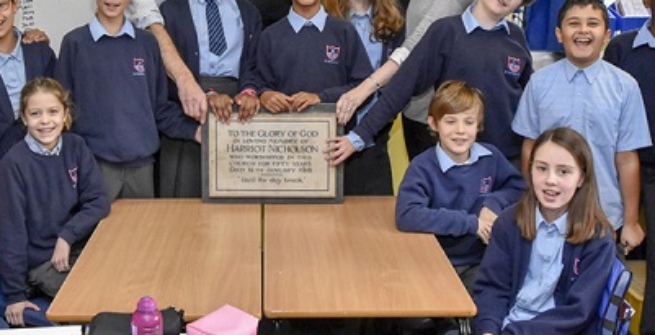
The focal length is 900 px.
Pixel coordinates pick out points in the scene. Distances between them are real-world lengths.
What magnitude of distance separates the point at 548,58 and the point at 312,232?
8.22 feet

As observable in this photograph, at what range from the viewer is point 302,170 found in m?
3.48

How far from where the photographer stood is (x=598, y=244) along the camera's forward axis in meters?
2.83

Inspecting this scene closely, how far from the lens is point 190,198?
3.66 m

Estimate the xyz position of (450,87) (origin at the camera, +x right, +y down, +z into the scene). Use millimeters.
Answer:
(437, -289, 3287)

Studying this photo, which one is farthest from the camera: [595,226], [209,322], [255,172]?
[255,172]

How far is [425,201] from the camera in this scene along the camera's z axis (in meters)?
3.20

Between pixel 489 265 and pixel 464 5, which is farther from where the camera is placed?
pixel 464 5

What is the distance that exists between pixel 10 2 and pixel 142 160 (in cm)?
83

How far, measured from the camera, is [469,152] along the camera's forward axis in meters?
3.32

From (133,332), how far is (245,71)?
1983 millimetres

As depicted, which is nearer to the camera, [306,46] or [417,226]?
[417,226]

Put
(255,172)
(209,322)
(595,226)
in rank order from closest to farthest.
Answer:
(209,322) → (595,226) → (255,172)

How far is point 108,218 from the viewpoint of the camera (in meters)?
3.26

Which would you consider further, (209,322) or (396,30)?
(396,30)

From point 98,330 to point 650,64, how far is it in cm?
257

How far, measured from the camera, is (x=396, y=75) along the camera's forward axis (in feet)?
11.9

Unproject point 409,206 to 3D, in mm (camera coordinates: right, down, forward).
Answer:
(279, 134, 3165)

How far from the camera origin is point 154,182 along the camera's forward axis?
12.7 ft

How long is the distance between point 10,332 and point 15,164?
1.08 metres

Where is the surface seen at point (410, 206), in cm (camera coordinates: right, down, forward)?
(28, 13, 316)

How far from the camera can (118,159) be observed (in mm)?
3541

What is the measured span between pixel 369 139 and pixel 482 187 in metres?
0.52
